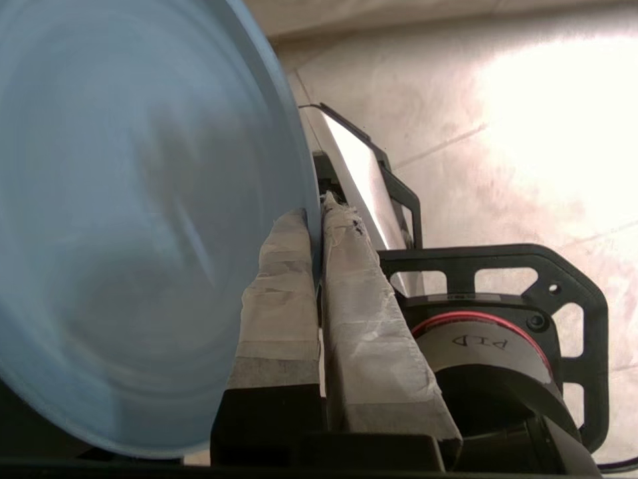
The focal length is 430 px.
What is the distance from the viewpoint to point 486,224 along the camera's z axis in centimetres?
108.4

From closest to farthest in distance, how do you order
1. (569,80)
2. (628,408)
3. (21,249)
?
(21,249) → (569,80) → (628,408)

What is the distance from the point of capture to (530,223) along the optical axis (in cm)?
105.9

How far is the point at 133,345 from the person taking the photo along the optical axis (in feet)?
0.66

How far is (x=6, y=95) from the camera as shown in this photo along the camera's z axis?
176 mm

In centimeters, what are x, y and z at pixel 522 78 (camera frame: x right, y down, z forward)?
(44.5, -35.4, 98.0)

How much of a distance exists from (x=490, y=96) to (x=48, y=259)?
3.318 feet

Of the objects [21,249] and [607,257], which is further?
[607,257]

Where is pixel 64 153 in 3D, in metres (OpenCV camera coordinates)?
(-0.119, -0.040, 0.191)

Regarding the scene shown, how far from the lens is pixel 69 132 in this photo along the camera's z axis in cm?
18.7

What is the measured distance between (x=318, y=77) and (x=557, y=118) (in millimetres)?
548

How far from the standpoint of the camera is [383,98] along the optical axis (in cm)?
105.6

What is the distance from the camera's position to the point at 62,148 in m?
0.19

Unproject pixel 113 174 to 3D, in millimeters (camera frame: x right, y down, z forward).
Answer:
(-97, -31, 194)

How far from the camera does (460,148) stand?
1.05 metres

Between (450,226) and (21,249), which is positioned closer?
(21,249)

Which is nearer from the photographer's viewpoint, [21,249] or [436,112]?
[21,249]

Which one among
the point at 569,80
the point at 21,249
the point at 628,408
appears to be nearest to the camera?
the point at 21,249

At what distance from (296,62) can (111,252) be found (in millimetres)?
982

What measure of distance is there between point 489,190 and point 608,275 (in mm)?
333

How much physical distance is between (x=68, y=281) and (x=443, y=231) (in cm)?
100.8

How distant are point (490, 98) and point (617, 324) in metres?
0.61

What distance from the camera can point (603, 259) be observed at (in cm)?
104.7
